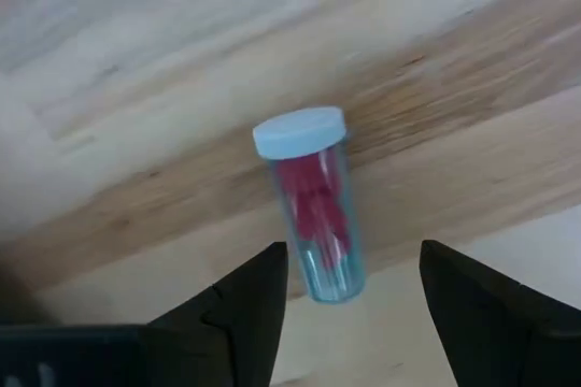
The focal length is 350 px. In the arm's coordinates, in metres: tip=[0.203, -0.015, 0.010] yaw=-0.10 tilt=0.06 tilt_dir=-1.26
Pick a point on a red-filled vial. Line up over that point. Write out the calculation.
Red-filled vial: pixel (316, 204)
Spot straight below the gripper: (351, 242)
Gap right in the image ≈ -0.012 m
Gap up in the image ≈ 0.016 m
Image right, in the arm's axes = (cos(yaw), sin(yaw)) = (cos(-0.10), sin(-0.10)) = (0.995, -0.100)
Image up, in the arm's axes = (-sin(yaw), cos(yaw)) = (0.100, 0.995)
Move = gap right * image right + gap up * image up = -0.012 * (0.995, -0.100) + 0.016 * (0.100, 0.995) = (-0.010, 0.017) m
New position = tip + move = (0.203, -0.015) + (-0.010, 0.017) = (0.193, 0.002) m
Length of the move = sqrt((-0.010)^2 + 0.017^2) = 0.01972 m
Lined up already (within 0.02 m)? 0.01972 < 0.02, so yes
